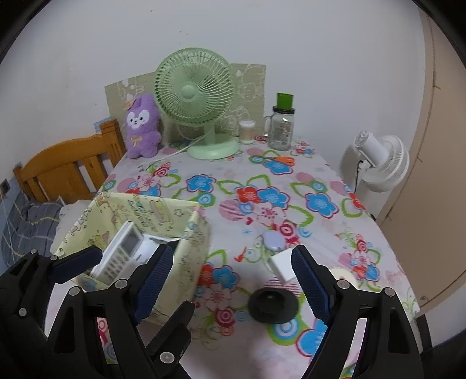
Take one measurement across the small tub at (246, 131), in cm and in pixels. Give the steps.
Physical size ≈ 8.6 cm
Opposite edges: (247, 119), (247, 144)
Size in the image = 144 − 119 = 25 px
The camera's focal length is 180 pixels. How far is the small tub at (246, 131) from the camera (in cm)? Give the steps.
Depth = focal length × physical size / size in the image = 180 × 8.6 / 25 = 61.9 cm
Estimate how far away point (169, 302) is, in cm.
14.6
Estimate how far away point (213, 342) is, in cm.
17.7
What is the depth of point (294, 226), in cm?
32.0
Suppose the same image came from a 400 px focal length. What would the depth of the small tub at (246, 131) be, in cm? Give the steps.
Depth = focal length × physical size / size in the image = 400 × 8.6 / 25 = 137.6 cm
